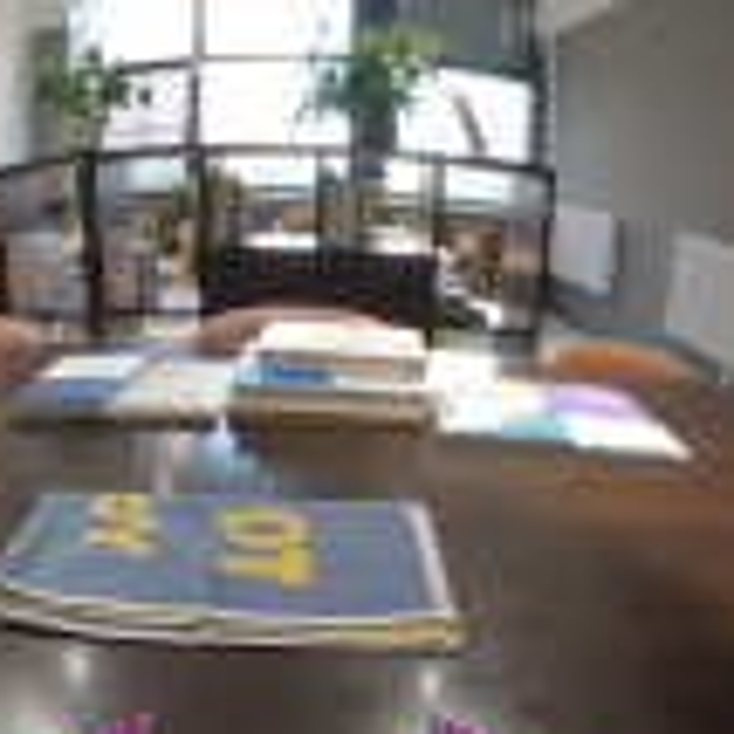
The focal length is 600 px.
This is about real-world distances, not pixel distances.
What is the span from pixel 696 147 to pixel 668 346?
1.422 m

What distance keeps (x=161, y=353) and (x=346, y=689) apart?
32.13 inches

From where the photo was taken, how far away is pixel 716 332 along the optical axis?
3.107m

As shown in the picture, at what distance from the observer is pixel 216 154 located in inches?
71.47

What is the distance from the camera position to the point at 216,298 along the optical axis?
1.892 m

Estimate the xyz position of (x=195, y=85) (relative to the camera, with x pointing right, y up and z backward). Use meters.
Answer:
(-1.641, 3.045, -5.640)

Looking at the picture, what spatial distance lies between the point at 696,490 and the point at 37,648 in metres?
0.751

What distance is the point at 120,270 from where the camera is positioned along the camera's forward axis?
6.182ft

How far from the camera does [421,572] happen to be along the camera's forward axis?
45.7 centimetres

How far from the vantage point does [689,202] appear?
350.1cm

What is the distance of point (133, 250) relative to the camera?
1.878 m

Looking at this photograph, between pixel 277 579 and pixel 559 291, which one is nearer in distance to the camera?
pixel 277 579

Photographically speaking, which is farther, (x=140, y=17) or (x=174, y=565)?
(x=140, y=17)

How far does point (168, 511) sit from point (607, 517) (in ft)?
1.478

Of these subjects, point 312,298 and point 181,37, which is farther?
point 181,37

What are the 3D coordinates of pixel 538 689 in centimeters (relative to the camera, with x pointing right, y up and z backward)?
(12.7, -21.4, -36.1)

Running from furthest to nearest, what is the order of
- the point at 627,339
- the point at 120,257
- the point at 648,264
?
1. the point at 627,339
2. the point at 648,264
3. the point at 120,257

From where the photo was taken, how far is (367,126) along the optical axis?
6.237 feet

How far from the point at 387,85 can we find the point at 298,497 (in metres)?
1.608

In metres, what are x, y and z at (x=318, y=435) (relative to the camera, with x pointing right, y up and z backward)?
(-0.059, -0.083, -0.737)

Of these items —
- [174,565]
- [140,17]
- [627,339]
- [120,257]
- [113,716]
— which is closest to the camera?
[113,716]

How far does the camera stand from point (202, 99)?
5.707 m

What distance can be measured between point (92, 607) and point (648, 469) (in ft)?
2.230
